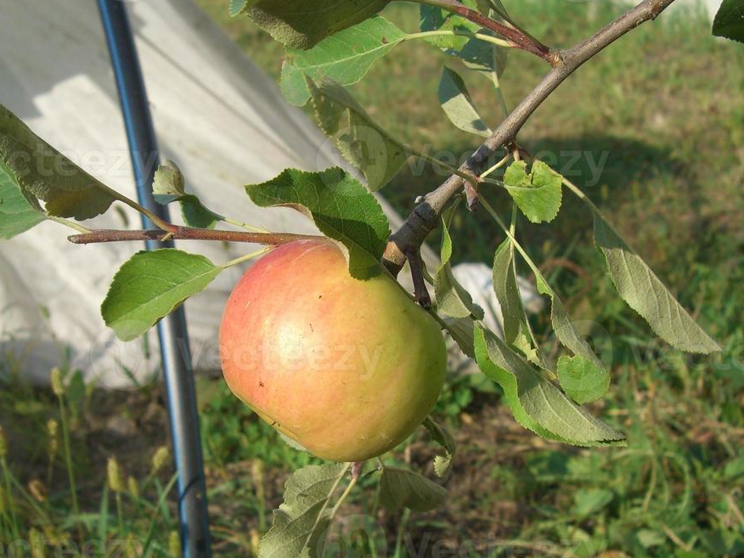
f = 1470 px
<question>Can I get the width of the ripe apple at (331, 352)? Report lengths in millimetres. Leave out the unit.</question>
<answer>82</answer>
